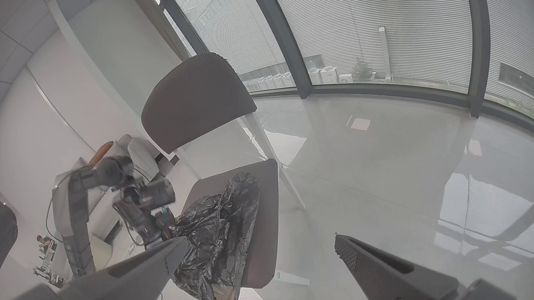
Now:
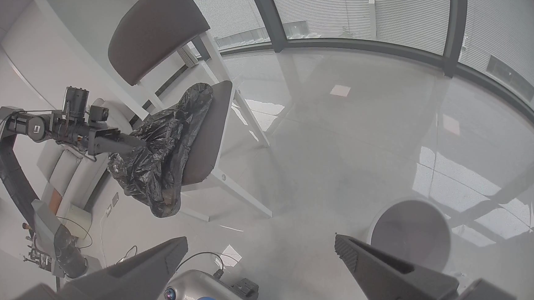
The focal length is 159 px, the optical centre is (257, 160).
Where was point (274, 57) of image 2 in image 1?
[301, 104]
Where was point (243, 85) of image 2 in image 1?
[272, 135]
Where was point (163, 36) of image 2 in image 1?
[203, 114]
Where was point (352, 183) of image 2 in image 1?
[388, 250]
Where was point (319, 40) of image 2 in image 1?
[344, 85]
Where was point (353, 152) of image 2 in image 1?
[389, 217]
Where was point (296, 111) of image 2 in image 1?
[329, 170]
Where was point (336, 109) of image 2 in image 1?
[370, 168]
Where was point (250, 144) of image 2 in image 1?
[283, 205]
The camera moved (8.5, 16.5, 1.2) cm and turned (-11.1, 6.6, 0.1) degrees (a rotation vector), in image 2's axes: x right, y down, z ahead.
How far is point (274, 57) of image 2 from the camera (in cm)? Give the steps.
Match in image 1: (301, 104)
Lens distortion: too large to triangulate
Estimated depth ≈ 133.8 cm
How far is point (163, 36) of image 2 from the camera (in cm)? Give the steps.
Match in image 1: (203, 114)
Lens distortion: too large to triangulate
Estimated depth ≈ 34.9 cm
